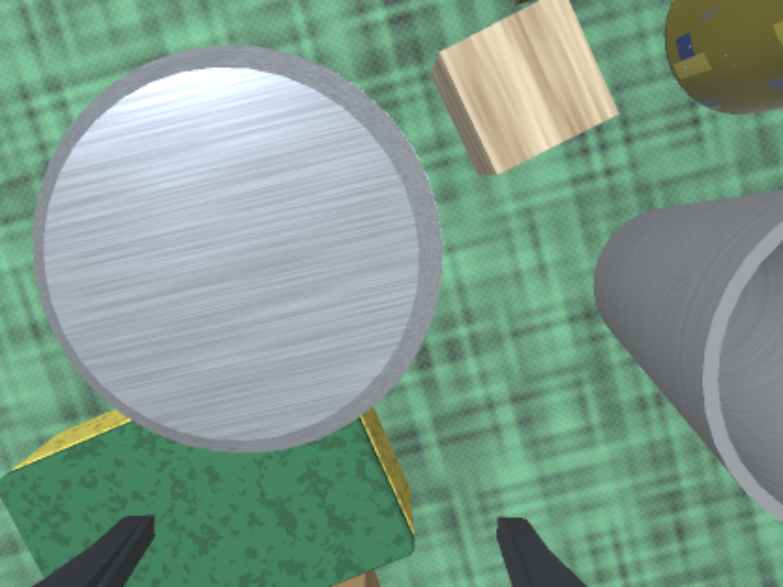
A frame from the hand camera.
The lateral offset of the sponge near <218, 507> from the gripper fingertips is 0.040 m to the left.
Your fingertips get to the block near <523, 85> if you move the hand 0.051 m to the right, 0.092 m up and 0.066 m forward.
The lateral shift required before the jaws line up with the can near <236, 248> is 0.012 m to the left.
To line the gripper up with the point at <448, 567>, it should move 0.036 m to the right and 0.079 m down.
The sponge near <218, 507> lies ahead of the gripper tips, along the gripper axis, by 0.069 m.
